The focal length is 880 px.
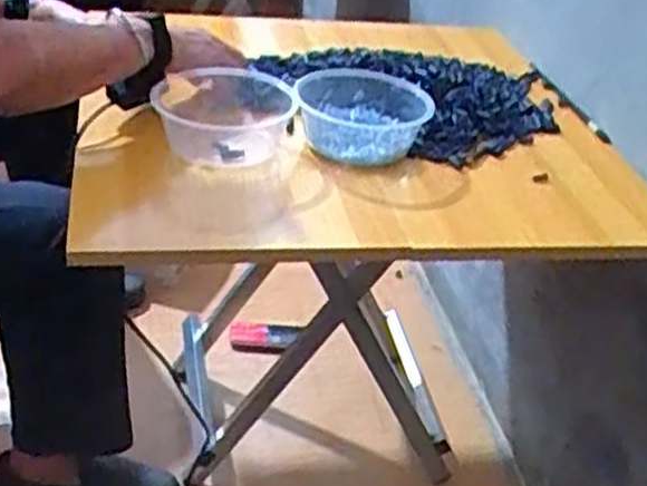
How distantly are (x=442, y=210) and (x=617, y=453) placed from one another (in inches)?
15.51

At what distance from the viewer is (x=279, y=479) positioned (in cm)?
123.9

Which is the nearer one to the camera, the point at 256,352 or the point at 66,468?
the point at 66,468

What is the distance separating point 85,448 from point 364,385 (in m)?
0.466

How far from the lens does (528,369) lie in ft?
4.180

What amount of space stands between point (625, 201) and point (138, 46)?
1.760 ft

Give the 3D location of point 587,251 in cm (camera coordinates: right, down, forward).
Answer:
(24.3, 0.8, 80.8)

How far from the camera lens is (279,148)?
0.925 m

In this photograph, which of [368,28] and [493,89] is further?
[368,28]

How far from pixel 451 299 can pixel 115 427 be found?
26.65 inches

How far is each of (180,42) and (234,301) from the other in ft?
1.565

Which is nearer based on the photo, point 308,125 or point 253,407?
point 308,125

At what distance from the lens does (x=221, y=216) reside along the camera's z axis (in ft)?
3.028

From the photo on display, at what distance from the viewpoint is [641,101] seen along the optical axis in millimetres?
965

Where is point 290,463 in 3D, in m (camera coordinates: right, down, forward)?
(-0.047, 0.316, 1.250)

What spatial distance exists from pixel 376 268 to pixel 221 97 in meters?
0.265

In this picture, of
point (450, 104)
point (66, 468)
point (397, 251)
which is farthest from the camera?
point (66, 468)

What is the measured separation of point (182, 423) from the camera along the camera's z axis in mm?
1373

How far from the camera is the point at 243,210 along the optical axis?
924 millimetres

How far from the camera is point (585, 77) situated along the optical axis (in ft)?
3.563

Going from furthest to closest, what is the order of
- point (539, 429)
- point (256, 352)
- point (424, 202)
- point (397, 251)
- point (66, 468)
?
1. point (256, 352)
2. point (539, 429)
3. point (66, 468)
4. point (424, 202)
5. point (397, 251)

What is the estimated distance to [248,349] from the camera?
1409 millimetres

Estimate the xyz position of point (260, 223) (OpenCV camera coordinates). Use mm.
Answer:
(-68, -21, 948)
